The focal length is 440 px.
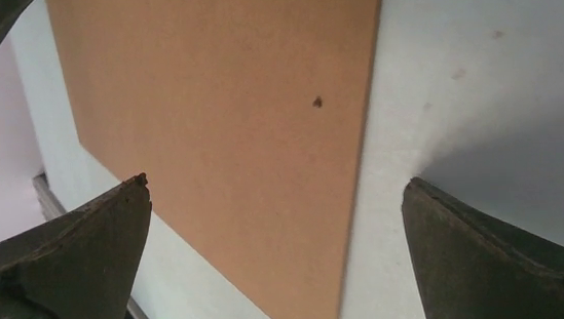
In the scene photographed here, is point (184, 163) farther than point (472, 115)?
Yes

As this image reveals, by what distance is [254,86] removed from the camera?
7.50 inches

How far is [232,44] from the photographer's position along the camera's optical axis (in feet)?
0.622

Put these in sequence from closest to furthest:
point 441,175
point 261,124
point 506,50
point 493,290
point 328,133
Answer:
point 493,290 < point 506,50 < point 441,175 < point 328,133 < point 261,124

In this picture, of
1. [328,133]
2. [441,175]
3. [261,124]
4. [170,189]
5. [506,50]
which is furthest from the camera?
[170,189]

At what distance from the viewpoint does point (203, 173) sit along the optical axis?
0.256m

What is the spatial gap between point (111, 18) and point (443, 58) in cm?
21.5

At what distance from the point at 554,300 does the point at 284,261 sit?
0.167 meters

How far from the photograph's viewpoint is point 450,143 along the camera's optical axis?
13.3 cm

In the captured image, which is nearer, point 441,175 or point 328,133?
point 441,175

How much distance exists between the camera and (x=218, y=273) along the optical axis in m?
0.295

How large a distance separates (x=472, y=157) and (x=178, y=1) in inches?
5.93

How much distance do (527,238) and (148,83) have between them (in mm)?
224

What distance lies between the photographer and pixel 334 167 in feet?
0.570

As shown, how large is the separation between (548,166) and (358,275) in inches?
3.78

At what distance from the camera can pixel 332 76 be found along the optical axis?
15.6cm

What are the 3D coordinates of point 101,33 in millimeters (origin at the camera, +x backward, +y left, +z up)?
(-286, 119, 83)

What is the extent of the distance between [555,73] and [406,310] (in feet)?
0.355

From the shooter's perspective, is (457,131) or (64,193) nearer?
(457,131)

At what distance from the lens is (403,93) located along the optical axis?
13.8 centimetres

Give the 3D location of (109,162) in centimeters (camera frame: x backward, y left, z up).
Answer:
(-37.3, 14.6, -0.2)

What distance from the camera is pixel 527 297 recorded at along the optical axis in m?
0.077

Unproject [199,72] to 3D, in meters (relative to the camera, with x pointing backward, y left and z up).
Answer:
(-0.217, 0.041, 0.043)
